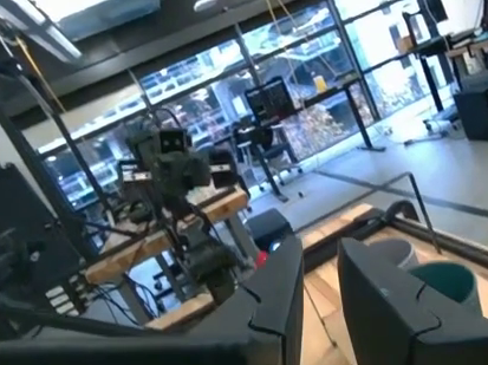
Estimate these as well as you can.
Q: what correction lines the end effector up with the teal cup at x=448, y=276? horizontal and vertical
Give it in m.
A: Right 0.131 meters, down 0.144 meters.
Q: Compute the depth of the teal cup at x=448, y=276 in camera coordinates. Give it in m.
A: 0.350 meters.
